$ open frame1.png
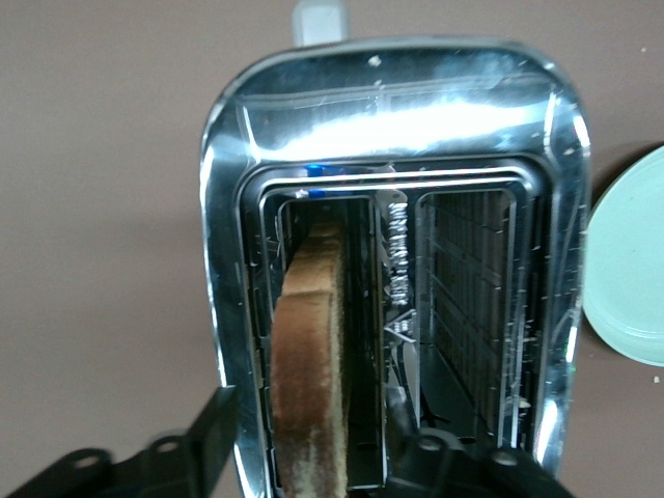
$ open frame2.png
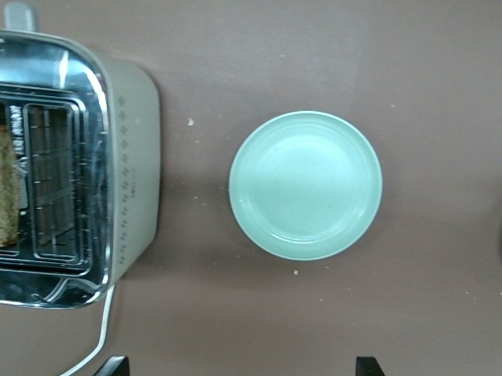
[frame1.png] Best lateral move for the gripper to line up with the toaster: right.
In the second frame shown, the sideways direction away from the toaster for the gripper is right.
